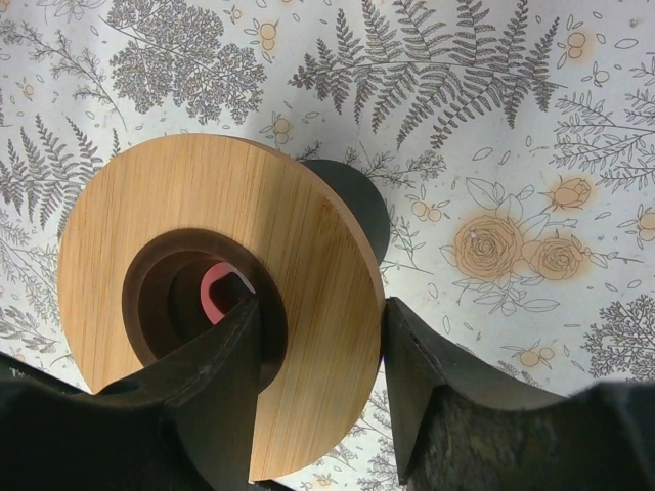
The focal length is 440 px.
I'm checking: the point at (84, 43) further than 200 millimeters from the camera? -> Yes
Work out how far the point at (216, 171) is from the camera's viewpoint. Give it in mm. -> 133 millimeters
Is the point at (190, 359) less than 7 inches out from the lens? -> Yes
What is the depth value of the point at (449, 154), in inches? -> 10.7 inches
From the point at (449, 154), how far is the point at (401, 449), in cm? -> 19.9 centimeters
